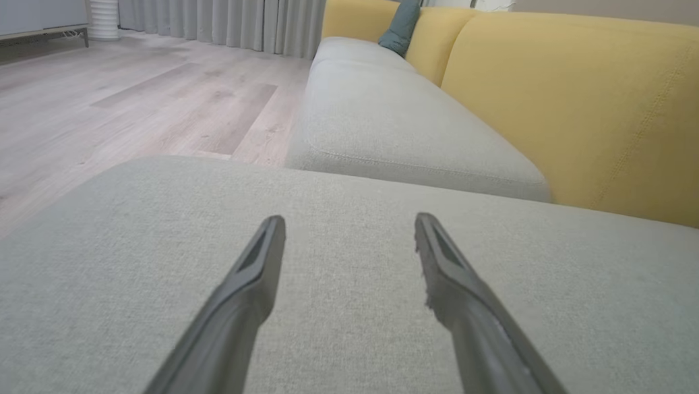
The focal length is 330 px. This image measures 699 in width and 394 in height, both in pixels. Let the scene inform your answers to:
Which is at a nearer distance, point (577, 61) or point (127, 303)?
point (127, 303)

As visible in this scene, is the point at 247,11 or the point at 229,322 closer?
the point at 229,322

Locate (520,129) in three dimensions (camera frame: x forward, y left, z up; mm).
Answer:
(913, -475, 189)

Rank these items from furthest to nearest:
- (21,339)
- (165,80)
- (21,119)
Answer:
(165,80), (21,119), (21,339)

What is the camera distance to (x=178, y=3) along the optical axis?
10.638 ft

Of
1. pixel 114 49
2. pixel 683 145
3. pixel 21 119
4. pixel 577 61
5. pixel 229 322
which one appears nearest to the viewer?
pixel 229 322

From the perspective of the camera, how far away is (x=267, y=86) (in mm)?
2275

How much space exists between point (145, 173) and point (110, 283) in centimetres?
19.3

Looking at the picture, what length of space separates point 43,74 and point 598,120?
249.6cm

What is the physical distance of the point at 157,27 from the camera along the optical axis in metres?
3.341

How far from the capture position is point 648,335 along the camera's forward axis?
272 mm

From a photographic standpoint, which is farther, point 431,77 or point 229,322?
point 431,77

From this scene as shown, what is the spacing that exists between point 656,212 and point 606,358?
1.920 feet

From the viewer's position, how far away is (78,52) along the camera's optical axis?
2.230 m

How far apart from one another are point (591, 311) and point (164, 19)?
4.168m

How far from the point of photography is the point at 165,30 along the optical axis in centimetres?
335.8

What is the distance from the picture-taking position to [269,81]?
2.394 meters

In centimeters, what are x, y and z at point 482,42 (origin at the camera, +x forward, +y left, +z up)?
(122.6, -50.1, 58.2)

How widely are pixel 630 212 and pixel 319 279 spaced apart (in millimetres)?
697

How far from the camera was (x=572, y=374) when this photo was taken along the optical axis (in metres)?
0.232

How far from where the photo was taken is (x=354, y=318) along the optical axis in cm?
24.5

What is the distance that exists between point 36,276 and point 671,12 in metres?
1.363

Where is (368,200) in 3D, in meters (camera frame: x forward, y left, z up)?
(0.407, -0.023, -0.004)
